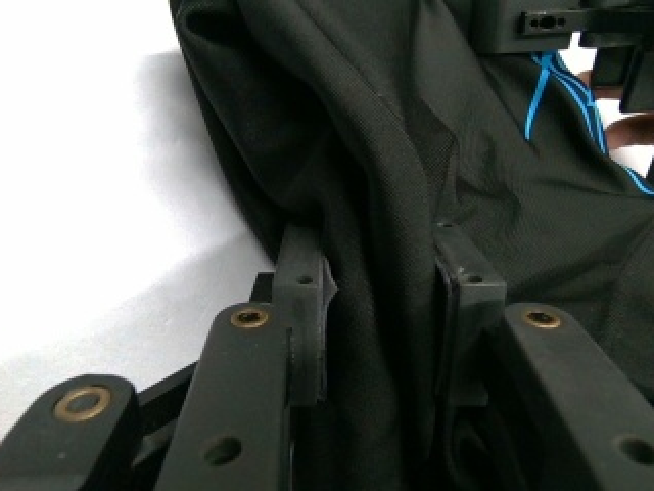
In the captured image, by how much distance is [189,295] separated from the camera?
132 mm

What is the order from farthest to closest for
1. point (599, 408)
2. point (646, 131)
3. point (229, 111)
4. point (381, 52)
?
point (646, 131)
point (381, 52)
point (229, 111)
point (599, 408)

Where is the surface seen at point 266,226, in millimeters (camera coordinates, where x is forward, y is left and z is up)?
(124, 17, 5)

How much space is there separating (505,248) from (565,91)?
8.4cm

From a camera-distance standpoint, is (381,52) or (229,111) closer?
(229,111)

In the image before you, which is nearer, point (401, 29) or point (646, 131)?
point (401, 29)

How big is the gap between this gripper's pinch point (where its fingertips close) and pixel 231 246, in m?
0.050

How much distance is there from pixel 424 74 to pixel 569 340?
0.419 ft

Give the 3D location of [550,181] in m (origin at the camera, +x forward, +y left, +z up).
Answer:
(0.192, -0.098, 0.028)

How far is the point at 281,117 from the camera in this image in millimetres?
101

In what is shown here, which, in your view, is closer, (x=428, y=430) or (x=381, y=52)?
(x=428, y=430)

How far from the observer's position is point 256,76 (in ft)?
0.328

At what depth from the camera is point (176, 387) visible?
0.072 m

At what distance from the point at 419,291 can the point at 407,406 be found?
24mm

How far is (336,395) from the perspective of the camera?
8.8 cm

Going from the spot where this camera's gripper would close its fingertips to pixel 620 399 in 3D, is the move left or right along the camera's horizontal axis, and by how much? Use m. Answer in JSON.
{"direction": "right", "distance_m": 0.026}

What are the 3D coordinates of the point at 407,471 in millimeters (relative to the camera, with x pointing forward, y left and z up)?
(91, -17, -47)

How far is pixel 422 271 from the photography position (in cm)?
8.5

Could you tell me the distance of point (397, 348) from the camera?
8.9 cm

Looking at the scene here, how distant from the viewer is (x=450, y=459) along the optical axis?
85mm

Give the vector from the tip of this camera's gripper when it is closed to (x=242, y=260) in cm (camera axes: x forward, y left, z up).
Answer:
(2.7, 3.9, 0.3)

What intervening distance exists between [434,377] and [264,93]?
7.1cm

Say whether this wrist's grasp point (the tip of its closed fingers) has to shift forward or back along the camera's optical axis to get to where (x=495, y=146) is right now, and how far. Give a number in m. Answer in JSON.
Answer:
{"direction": "forward", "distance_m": 0.069}

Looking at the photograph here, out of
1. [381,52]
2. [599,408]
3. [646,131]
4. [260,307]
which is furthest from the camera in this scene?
[646,131]

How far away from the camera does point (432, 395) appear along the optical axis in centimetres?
8.7
